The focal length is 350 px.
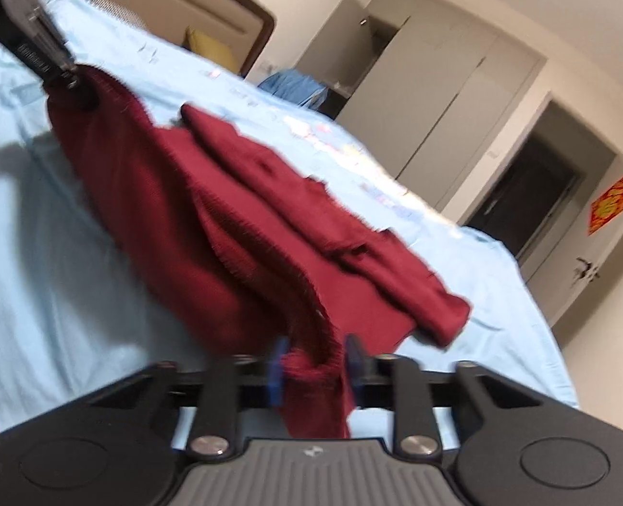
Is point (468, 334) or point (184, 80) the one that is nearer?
point (468, 334)

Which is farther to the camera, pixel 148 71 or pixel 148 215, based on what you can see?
pixel 148 71

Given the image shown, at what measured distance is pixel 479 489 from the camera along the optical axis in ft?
0.146

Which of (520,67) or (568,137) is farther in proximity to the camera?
(568,137)

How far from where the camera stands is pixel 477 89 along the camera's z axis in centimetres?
263.7

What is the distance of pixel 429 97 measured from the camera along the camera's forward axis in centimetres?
282.9

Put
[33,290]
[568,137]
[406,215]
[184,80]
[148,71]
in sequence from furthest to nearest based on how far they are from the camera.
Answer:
[568,137]
[406,215]
[184,80]
[148,71]
[33,290]

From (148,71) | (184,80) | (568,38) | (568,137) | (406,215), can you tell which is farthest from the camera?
(568,137)

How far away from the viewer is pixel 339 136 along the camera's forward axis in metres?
1.816

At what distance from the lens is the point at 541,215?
148.60 inches

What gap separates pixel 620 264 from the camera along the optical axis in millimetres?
1903

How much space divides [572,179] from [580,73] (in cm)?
171.7

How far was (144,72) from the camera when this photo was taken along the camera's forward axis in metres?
0.660

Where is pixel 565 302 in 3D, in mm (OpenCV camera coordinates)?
(1623, 311, 1844)

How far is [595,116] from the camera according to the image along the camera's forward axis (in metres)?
2.169

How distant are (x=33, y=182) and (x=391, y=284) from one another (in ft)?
1.218

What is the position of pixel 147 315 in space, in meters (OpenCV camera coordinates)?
(-0.103, 0.039, 0.204)

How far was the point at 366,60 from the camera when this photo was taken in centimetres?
357.0

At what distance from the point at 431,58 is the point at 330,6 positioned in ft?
3.402

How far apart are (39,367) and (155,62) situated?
0.955 metres

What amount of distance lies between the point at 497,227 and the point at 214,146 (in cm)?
434.6

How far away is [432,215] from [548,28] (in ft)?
8.263

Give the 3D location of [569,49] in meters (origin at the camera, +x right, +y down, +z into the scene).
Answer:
(2.311, -1.839, 2.167)
